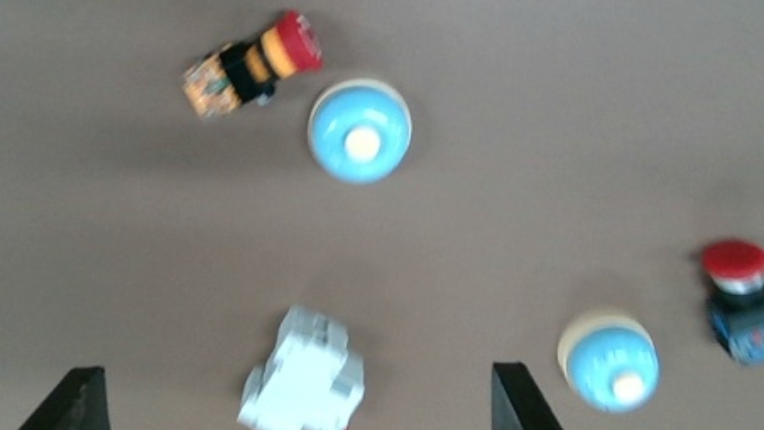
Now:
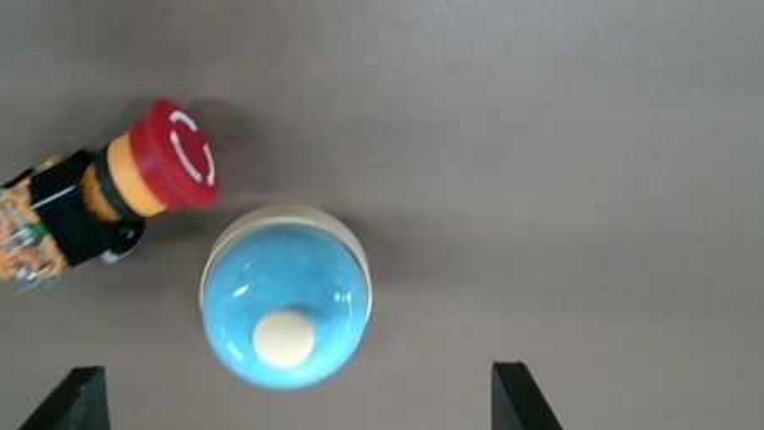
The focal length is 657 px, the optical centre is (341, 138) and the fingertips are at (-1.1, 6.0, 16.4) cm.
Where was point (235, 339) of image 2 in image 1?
[332, 147]
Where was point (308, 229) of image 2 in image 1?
[375, 88]
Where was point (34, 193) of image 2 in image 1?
[224, 60]
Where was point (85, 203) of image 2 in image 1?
[248, 70]
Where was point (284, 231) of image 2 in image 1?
[361, 88]
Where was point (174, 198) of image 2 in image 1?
[299, 65]
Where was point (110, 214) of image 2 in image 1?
[262, 76]
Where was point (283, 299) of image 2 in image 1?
[361, 123]
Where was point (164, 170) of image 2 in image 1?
[294, 48]
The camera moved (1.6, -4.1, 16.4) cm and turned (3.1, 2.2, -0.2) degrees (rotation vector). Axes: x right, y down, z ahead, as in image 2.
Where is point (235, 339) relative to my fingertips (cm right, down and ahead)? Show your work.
Same point in image 1: (332, 147)
Lens distortion: small
Without the rotation = (332, 147) rotated by (-3.1, -2.2, 0.2) degrees = (307, 183)
Parallax in y = 183 - 339 = -156 px
Pixels from centre = 183 - 138 = 45 px
Depth = (focal length * move down - pixels from centre * move ahead) / parallax = (657 * (-4.1) - 45 * 16.4) / (-156) = (-2693.7 - 738) / (-156) = -3431.7 / (-156) = 22.0 cm
Right of the camera = (x - centre x) * depth / focal length = (235 - 341) * 22.0 / 657 = -3.5 cm
Down from the camera = (y - centre y) * depth / focal length = (339 - 138) * 22.0 / 657 = 6.7 cm
Offset = (right, down, depth) - fingertips = (-3.5, 6.7, 22.0) - (-1.1, 6.0, 16.4) = (-2.4, 0.7, 5.6) cm
Between the fingers? no
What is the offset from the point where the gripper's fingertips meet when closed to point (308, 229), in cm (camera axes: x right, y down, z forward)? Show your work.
Same point in image 1: (375, 88)
Lens distortion: small
Without the rotation = (375, 88) rotated by (-3.1, -2.2, 0.2) degrees = (350, 124)
Parallax in y = 124 - 229 = -105 px
Pixels from centre = 124 - 138 = -14 px
Depth = (focal length * move down - pixels from centre * move ahead) / parallax = (657 * (-4.1) - (-14) * 16.4) / (-105) = (-2693.7 - (-229.6)) / (-105) = -2464.1 / (-105) = 23.5 cm
Right of the camera = (x - centre x) * depth / focal length = (308 - 341) * 23.5 / 657 = -1.2 cm
Down from the camera = (y - centre y) * depth / focal length = (229 - 138) * 23.5 / 657 = 3.3 cm
Offset = (right, down, depth) - fingertips = (-1.2, 3.3, 23.5) - (-1.1, 6.0, 16.4) = (-0.1, -2.7, 7.1) cm
Between the fingers? no
